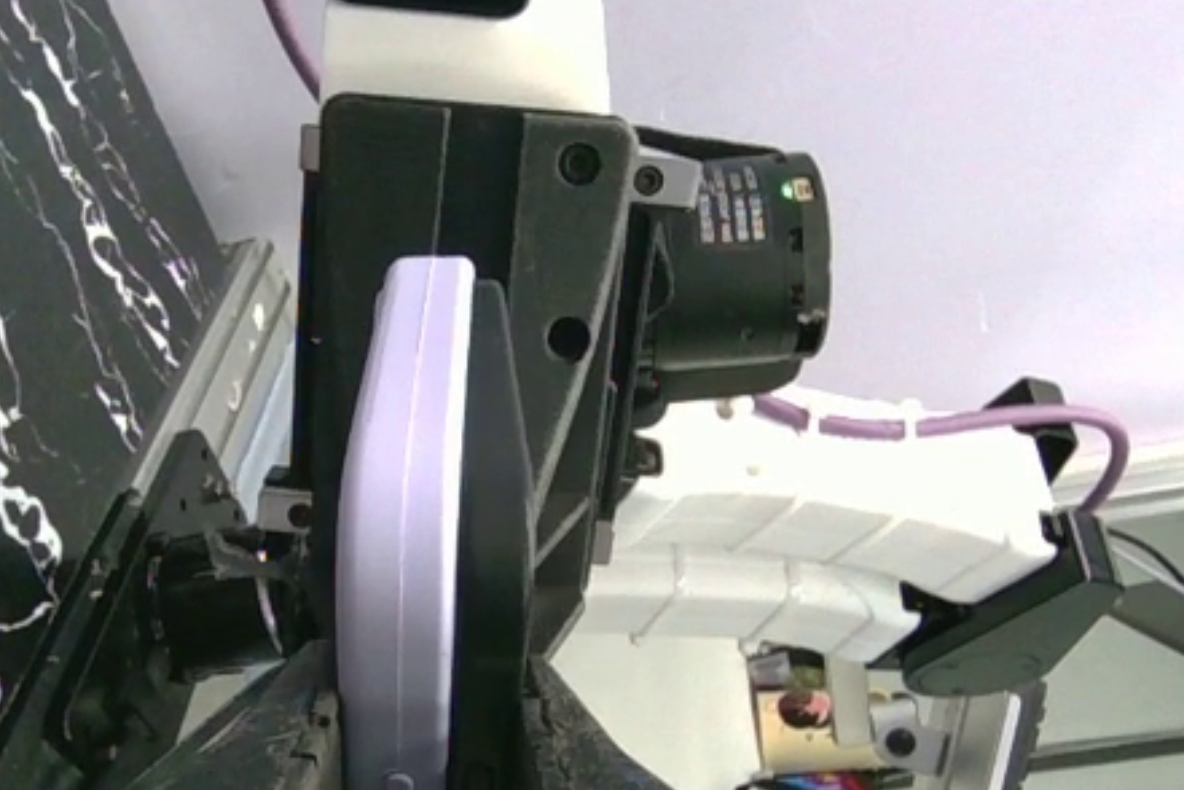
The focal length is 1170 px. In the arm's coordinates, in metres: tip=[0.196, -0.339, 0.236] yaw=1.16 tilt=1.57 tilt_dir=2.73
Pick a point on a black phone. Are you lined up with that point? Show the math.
Black phone: at (498, 603)
Going straight down, the gripper lands: left of the image
Gap right in the image ≈ -0.021 m, after correcting for the viewing angle (in raw pixels, the point is right of the landing spot)
Gap up in the image ≈ -0.008 m
Image right, in the arm's axes = (cos(yaw), sin(yaw)) = (cos(1.16), sin(1.16)) = (0.399, 0.917)
Image up, in the arm's axes = (-sin(yaw), cos(yaw)) = (-0.917, 0.399)
Move = gap right · image right + gap up · image up = -0.021 · (0.399, 0.917) + (-0.008) · (-0.917, 0.399) = (-0.001, -0.022) m
Target = tip + move = (0.196, -0.339) + (-0.001, -0.022) = (0.195, -0.361) m
Length of the move = √((-0.001)² + (-0.022)²) = 0.022 m
Lined up (within 0.02 m)? 0.022 ≥ 0.02, so no
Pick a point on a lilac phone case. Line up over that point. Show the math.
Lilac phone case: at (404, 493)
Going straight down, the gripper lands: left of the image
Gap right in the image ≈ -0.036 m, after correcting for the viewing angle (in raw pixels, the point is right of the landing spot)
Gap up in the image ≈ -0.004 m
Image right, in the arm's axes = (cos(yaw), sin(yaw)) = (cos(1.16), sin(1.16)) = (0.399, 0.917)
Image up, in the arm's axes = (-sin(yaw), cos(yaw)) = (-0.917, 0.399)
Move = gap right · image right + gap up · image up = -0.036 · (0.399, 0.917) + (-0.004) · (-0.917, 0.399) = (-0.011, -0.035) m
Target = tip + move = (0.196, -0.339) + (-0.011, -0.035) = (0.185, -0.374) m
Length of the move = √((-0.011)² + (-0.035)²) = 0.037 m
Already lined up (within 0.02 m)? 0.037 ≥ 0.02, so no
